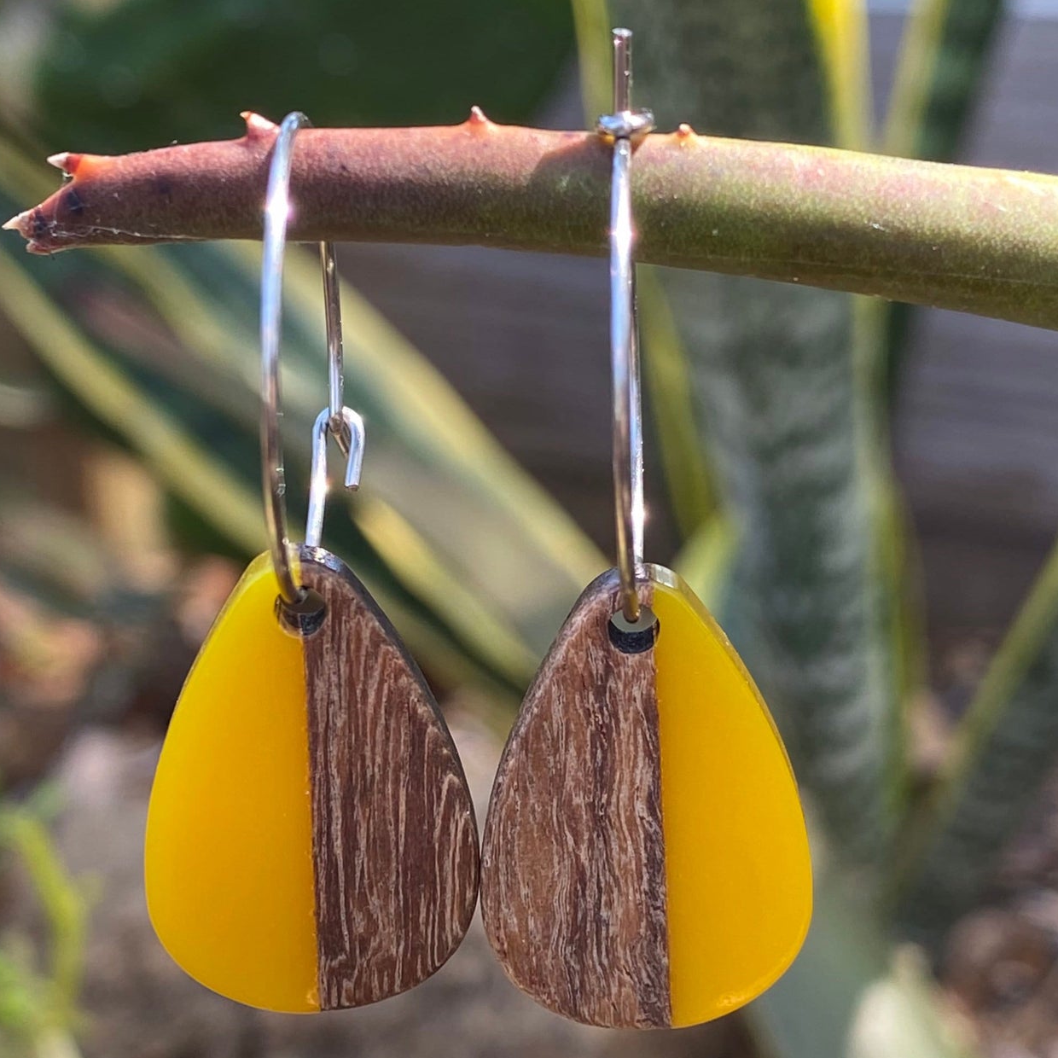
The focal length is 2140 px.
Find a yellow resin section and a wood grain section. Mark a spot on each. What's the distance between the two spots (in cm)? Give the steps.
Yellow resin section: at (238, 812), depth ≈ 12.3 cm
Wood grain section: at (380, 804), depth ≈ 12.2 cm
Difference across the image ≈ 0.8 cm
Depth difference = 12.3 - 12.2 = 0.1 cm
Total distance = √(difference across the image² + depth difference²) = √(0.8² + 0.1²) = 0.8 cm
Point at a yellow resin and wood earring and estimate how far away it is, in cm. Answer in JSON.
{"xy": [639, 771], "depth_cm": 11.9}
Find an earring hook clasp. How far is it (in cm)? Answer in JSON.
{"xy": [623, 326], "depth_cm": 10.4}
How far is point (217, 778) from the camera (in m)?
0.12
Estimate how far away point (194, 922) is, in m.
0.12
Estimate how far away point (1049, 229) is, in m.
0.10
